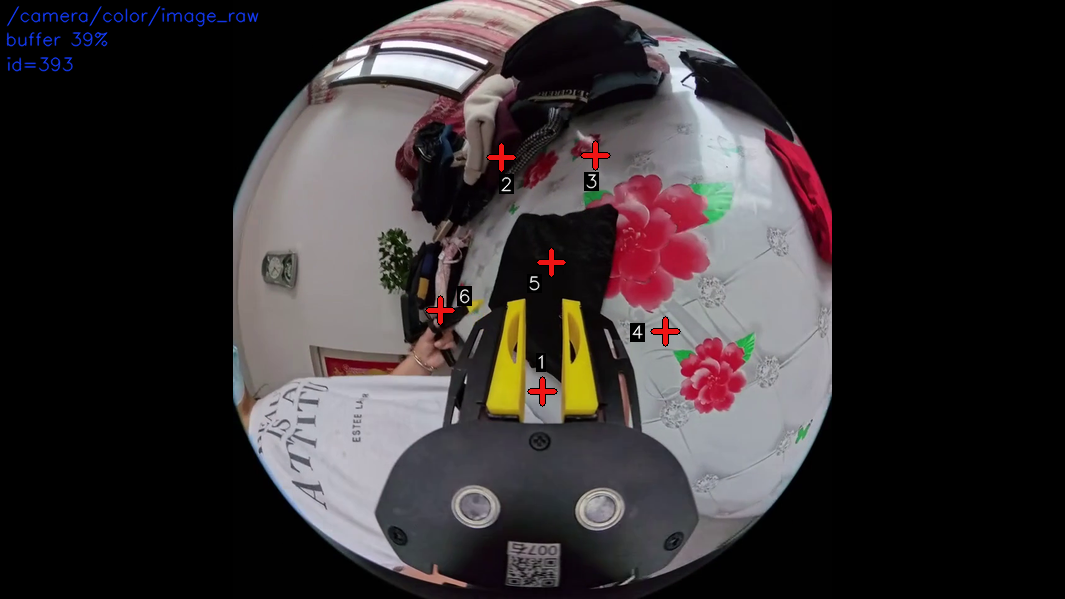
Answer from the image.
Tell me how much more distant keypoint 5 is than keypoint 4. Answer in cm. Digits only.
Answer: 13.8
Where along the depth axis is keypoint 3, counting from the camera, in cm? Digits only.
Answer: 26.3
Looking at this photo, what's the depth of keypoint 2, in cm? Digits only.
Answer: 39.8
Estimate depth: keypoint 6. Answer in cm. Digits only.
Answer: 68.2
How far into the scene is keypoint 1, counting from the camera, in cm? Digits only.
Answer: 27.9
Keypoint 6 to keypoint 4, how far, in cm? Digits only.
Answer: 74.3
